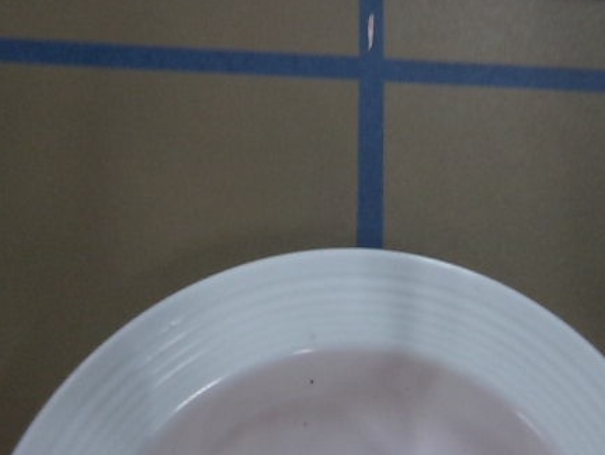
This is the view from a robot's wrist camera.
1. Depth of the point at (340, 391) from the viewer?
Along the camera's viewing axis, the point at (340, 391) is 8.3 inches out.
2. Depth of the point at (598, 236) from the viewer?
Along the camera's viewing axis, the point at (598, 236) is 9.7 inches out.
3. Depth of the point at (552, 21) from the viewer?
Along the camera's viewing axis, the point at (552, 21) is 10.6 inches out.
4. Depth of the point at (343, 202) from the viewer?
Along the camera's viewing axis, the point at (343, 202) is 9.8 inches out.
5. Depth of the point at (504, 152) from the viewer?
Along the camera's viewing axis, the point at (504, 152) is 10.0 inches out.
6. Depth of the point at (378, 368) from the viewer?
Along the camera's viewing axis, the point at (378, 368) is 8.2 inches out.
7. How much is the distance from the point at (378, 368) to the point at (552, 21)?
distance from the point at (378, 368) to the point at (552, 21) is roughly 6.6 inches
8. Distance from the point at (598, 236) to the point at (504, 152)?
Taking depth into account, the point at (504, 152) and the point at (598, 236) are 1.9 inches apart.
